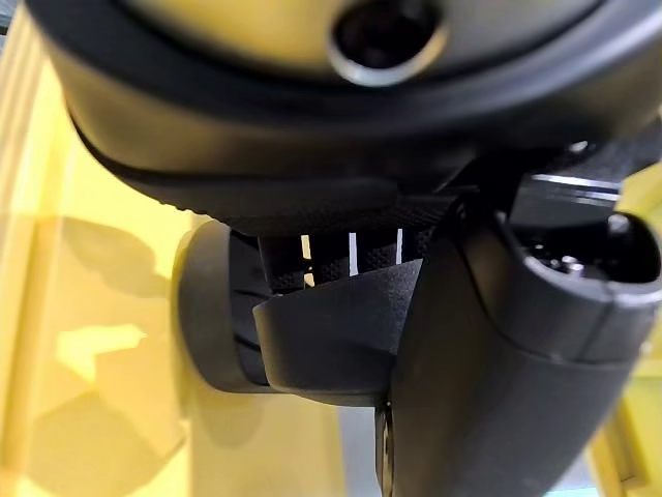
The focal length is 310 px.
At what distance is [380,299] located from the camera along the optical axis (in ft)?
0.353

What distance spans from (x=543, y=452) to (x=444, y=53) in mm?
87

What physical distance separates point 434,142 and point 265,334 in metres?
0.096

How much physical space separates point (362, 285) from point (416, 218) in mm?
33

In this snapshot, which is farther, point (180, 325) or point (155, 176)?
point (180, 325)

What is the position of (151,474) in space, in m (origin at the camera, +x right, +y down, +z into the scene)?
(-0.104, 0.112, 0.167)

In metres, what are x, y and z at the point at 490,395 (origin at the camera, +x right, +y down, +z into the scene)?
(0.033, 0.030, 0.072)

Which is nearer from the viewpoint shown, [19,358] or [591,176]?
[591,176]

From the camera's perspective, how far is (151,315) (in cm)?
18.3

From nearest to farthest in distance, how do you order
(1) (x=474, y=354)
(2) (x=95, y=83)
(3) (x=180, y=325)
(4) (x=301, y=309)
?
(2) (x=95, y=83) < (1) (x=474, y=354) < (4) (x=301, y=309) < (3) (x=180, y=325)

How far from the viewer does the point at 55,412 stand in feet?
0.420

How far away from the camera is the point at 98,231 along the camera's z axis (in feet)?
0.523

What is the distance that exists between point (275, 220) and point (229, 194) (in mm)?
20

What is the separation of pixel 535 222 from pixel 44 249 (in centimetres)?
19.0

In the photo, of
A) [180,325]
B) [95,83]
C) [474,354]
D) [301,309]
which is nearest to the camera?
[95,83]

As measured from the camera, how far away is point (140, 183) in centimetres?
6.6

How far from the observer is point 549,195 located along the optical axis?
0.202 ft

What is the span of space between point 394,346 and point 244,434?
19.6 centimetres

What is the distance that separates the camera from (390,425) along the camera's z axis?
0.106 m

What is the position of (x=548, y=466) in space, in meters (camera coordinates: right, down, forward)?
(0.049, 0.049, 0.076)

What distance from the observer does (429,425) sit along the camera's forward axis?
8.8 cm

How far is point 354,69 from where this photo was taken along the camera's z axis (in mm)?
48
